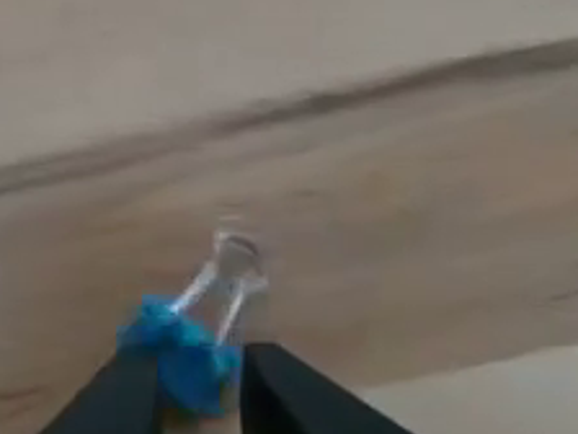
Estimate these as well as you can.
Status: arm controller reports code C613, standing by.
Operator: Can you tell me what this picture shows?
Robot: A blurry view of a wood-grain surface, with dark gripper fingers at the bottom edge near a bright blue object that has shiny, silvery or clear prongs sticking out.
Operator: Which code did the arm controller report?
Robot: C613
Operator: Camera distance of the spot at 184,350 (inches)?
Robot: around 4 inches
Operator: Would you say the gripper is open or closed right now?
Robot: Partly open
Operator: Estimate, in the real 3D scene, the distance from the surface at 132,104 to the surface at 316,182. (Unit: inches)
Robot: around 1 inch
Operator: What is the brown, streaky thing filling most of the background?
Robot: A wood-grain surface, possibly flooring
